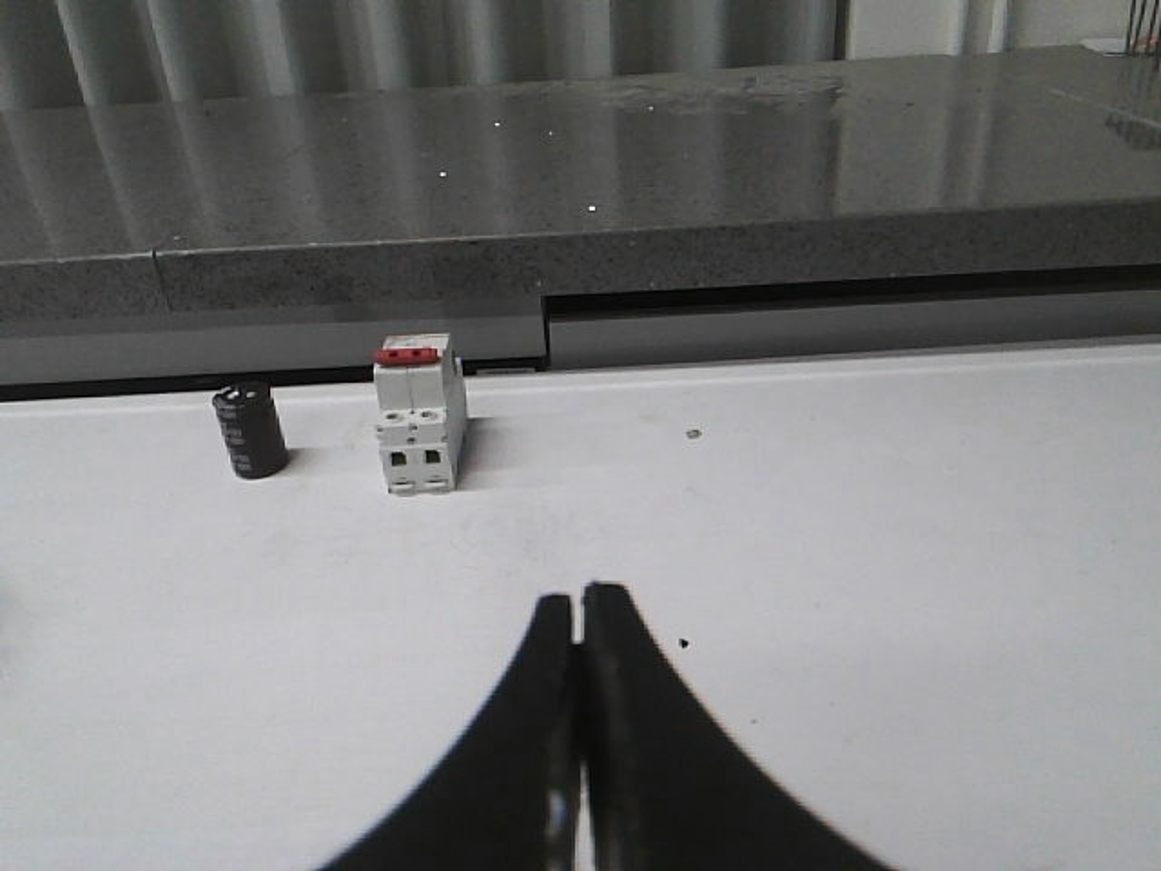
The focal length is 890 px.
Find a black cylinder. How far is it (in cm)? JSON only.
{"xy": [247, 418], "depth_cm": 47.4}
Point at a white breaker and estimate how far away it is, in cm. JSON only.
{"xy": [421, 391], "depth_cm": 45.9}
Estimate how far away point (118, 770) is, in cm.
32.4
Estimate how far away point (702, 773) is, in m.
0.07
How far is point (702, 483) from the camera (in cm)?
46.2
